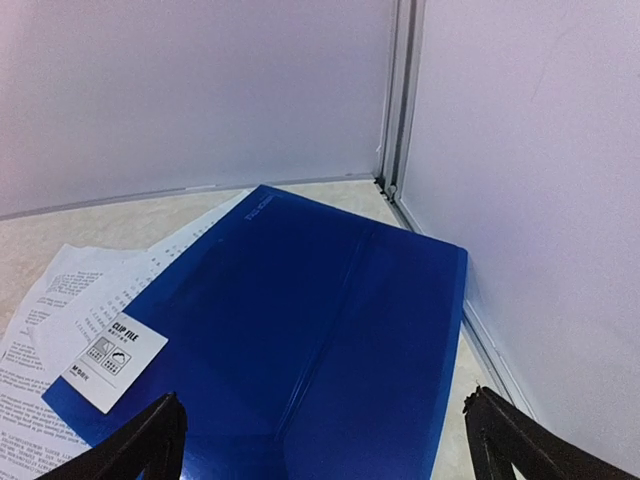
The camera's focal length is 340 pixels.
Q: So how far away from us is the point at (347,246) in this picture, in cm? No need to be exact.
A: Somewhere near 32 centimeters.
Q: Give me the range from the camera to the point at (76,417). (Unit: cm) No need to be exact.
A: Somewhere near 16 centimeters.
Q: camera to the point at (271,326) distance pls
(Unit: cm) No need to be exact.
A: Roughly 24 centimeters.
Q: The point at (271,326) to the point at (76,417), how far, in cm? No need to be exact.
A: Roughly 15 centimeters in a straight line.
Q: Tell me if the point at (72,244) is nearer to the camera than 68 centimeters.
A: yes
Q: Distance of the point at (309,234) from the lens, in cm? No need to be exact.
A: About 33 centimeters.
